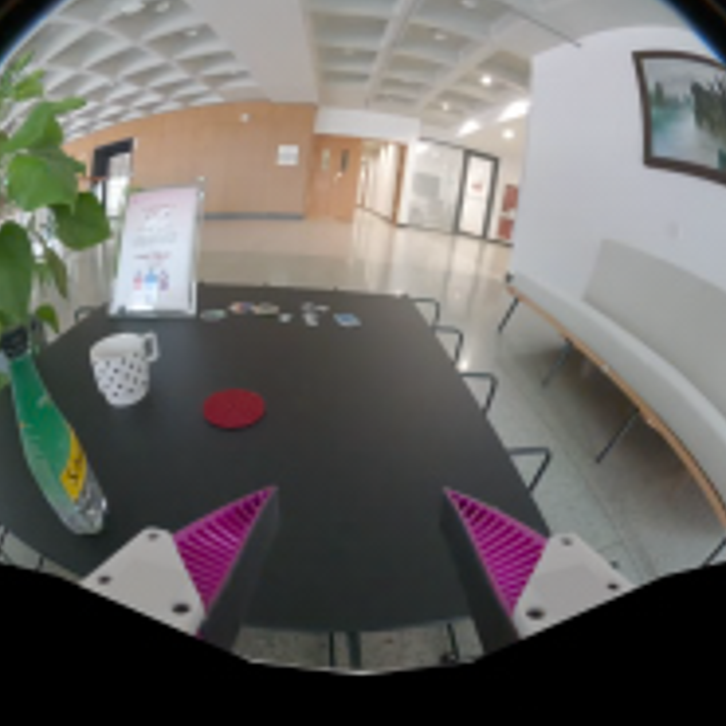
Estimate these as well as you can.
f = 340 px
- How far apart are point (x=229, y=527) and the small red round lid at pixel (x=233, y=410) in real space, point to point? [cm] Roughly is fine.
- 37 cm
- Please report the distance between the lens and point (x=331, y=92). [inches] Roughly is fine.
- 198 in
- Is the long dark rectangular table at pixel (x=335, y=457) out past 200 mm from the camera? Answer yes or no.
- yes
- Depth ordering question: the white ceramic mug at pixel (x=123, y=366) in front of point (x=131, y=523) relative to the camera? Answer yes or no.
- no
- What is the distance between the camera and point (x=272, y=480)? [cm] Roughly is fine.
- 35 cm
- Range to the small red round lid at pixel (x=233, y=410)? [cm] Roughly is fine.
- 45 cm
